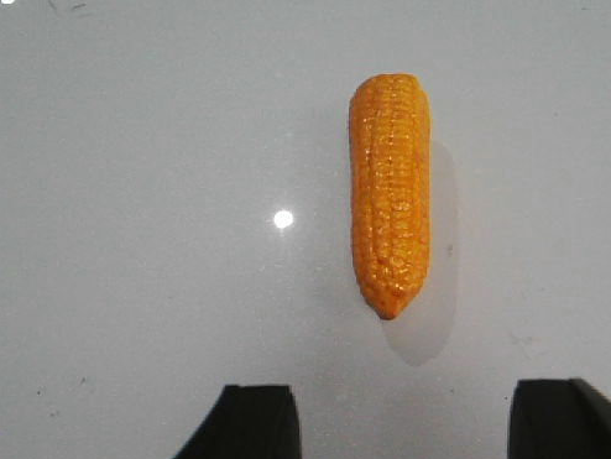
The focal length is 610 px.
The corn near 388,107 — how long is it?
12.9 cm
